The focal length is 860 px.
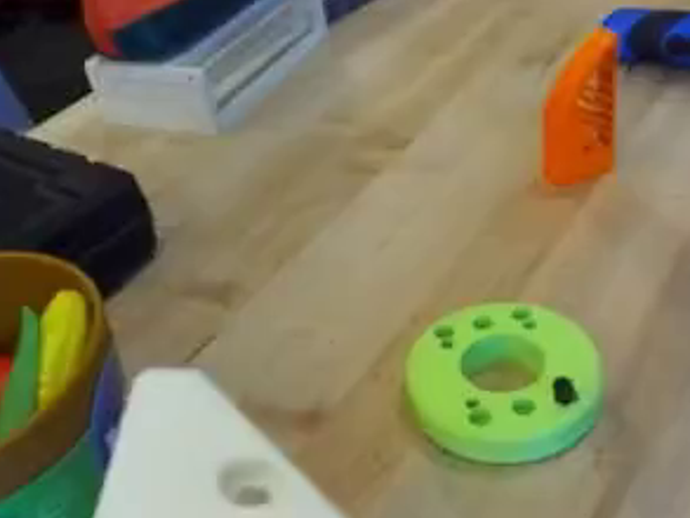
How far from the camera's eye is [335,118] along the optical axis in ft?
2.129

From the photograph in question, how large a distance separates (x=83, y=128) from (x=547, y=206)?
39.0 centimetres

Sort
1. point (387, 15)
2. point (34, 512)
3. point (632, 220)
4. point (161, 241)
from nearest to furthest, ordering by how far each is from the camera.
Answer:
point (34, 512) < point (632, 220) < point (161, 241) < point (387, 15)

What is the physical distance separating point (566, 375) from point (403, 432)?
0.253ft

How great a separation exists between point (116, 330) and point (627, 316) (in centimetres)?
27.6

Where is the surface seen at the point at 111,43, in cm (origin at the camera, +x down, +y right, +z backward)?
(-15.9, -17.2, -64.0)

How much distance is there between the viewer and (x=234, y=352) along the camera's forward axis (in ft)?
1.483

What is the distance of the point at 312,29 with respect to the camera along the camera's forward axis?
2.495 ft

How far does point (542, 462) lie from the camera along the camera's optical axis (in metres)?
0.363

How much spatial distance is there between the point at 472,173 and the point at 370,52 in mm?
223

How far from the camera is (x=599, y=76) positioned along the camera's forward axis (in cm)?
49.4

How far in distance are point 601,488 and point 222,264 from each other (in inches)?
10.34

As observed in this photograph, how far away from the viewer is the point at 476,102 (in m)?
0.635

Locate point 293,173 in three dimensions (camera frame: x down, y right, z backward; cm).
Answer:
(-5.9, -3.6, -59.3)

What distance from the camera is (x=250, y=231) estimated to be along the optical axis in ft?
1.776

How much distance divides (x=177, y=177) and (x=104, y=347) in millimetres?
304

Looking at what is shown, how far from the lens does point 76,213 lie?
0.479m

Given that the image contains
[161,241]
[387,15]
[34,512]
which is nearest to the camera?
[34,512]

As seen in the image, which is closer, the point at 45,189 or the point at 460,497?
the point at 460,497

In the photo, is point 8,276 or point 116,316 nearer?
point 8,276

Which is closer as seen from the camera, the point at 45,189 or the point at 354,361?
the point at 354,361

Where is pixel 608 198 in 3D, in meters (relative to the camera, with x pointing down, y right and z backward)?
(-0.036, 0.158, -0.510)

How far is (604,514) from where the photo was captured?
1.109 ft
